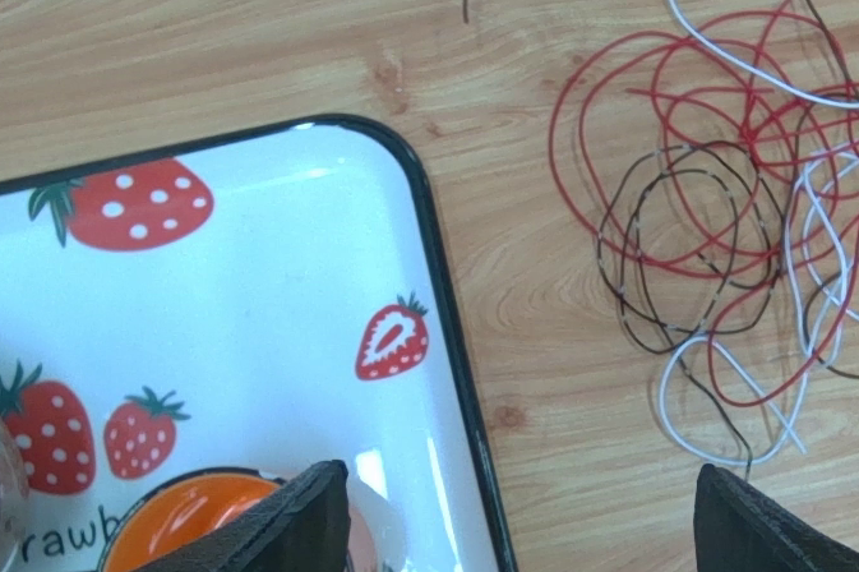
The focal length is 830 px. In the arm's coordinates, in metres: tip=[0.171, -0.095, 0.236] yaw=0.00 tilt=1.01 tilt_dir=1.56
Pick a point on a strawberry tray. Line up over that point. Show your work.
Strawberry tray: pixel (193, 290)
Spot straight below the gripper: (510, 494)
Offset right in the picture: about -0.147 m
Offset up in the picture: about 0.090 m
Picture right, in the arm's axes = (cos(yaw), sin(yaw)) = (cos(0.00), sin(0.00)) = (1.000, 0.000)
Picture up, in the arm's axes = (-sin(yaw), cos(yaw)) = (0.000, 1.000)
Move = offset right * picture right + offset up * picture up = -0.147 * (1.000, 0.000) + 0.090 * (0.000, 1.000) = (-0.147, 0.090) m
New position = tip + move = (0.171, -0.095) + (-0.147, 0.090) = (0.024, -0.005) m
Length of the move = sqrt((-0.147)^2 + 0.090^2) = 0.172 m
Lined up already (within 0.02 m)? 0.172 >= 0.02, so no
